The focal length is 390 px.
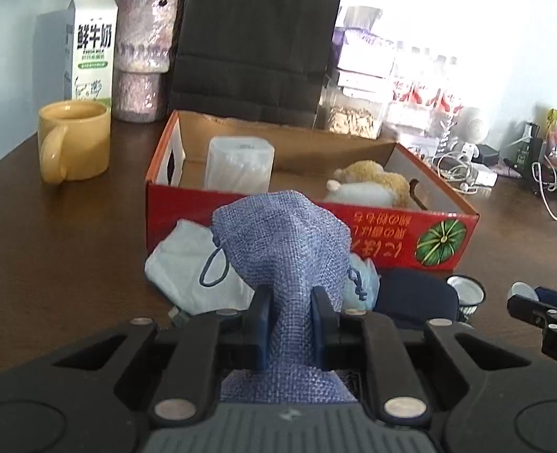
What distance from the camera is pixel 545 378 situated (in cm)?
6.0

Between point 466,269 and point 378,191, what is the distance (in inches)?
5.50

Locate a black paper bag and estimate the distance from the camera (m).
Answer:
[257, 30], 0.590 m

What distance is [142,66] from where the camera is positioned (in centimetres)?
58.8

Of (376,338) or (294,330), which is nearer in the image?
(376,338)

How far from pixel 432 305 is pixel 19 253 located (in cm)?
36.0

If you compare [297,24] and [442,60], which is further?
[442,60]

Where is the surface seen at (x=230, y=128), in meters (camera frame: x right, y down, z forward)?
(-0.066, -0.132, 0.516)

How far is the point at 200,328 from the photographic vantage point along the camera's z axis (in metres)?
0.09

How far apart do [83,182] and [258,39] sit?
36.6 cm

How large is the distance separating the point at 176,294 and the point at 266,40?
475 mm

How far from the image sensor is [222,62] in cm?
61.1

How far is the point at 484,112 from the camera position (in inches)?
31.46

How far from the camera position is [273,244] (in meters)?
0.15

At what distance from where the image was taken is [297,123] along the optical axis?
2.188ft

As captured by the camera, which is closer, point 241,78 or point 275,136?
point 275,136

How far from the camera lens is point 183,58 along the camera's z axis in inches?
23.69

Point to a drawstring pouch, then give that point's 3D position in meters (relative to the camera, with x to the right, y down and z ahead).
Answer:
(282, 237), at (0.001, 0.004, 0.148)

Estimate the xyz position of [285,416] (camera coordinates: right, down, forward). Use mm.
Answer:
(1, 32, 60)

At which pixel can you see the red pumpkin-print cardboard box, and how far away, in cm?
[399,239], 37.0 cm
